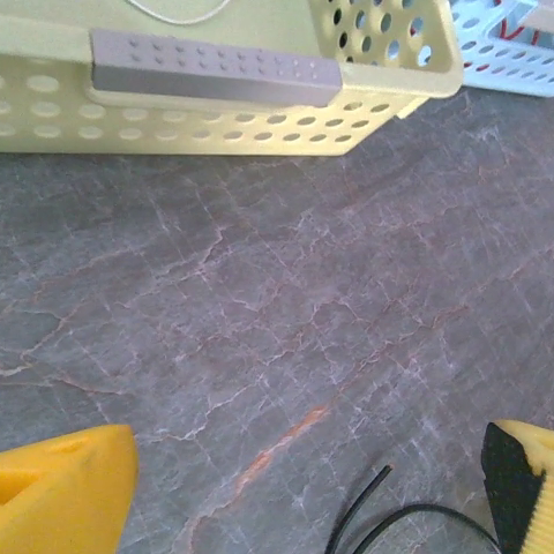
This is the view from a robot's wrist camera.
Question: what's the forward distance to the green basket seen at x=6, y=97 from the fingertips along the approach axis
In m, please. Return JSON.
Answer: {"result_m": 0.081}

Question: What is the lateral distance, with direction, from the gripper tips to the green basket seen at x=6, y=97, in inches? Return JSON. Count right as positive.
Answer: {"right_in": -3.7}

